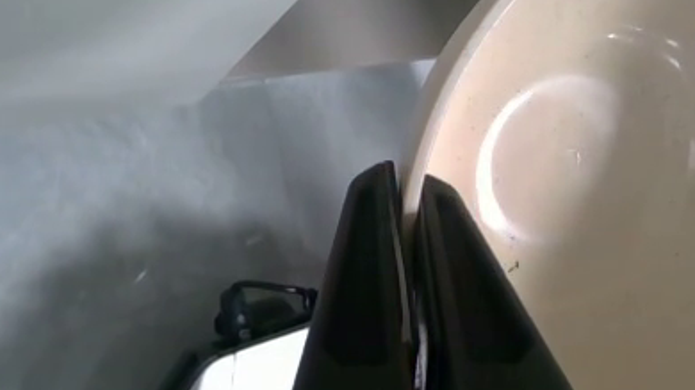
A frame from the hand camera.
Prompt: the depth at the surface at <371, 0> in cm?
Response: 73.6 cm

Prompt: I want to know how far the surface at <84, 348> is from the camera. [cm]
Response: 68.0 cm

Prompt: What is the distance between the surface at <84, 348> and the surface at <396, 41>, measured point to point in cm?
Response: 52.9 cm

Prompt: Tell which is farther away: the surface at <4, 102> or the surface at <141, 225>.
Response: The surface at <141, 225>

